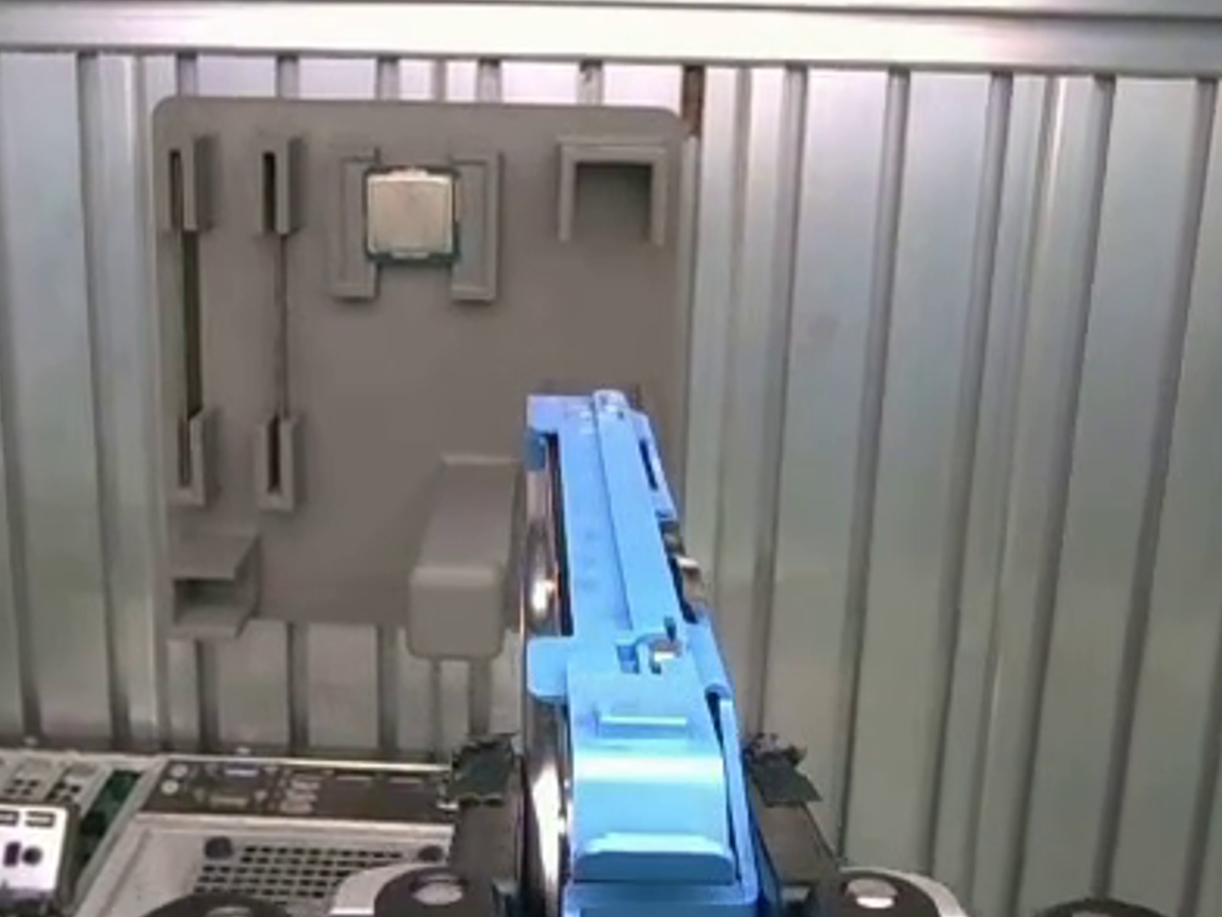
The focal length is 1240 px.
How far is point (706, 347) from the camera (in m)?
0.499
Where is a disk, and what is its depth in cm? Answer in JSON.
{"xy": [600, 594], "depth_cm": 17.5}
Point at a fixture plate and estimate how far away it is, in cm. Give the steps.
Pixel: (416, 372)
Endpoints: (161, 378), (685, 388)
Span in the image = sqrt((685 - 161)^2 + (388 - 378)^2) = 524 px
Physical span: about 20.8 cm
Distance from the camera = focal length * physical span / span in the image = 1240 * 20.8 / 524 = 49.2 cm
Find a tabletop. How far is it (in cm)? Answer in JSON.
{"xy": [1098, 500], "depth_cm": 50.7}
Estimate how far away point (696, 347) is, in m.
0.500
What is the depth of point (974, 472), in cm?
50.5
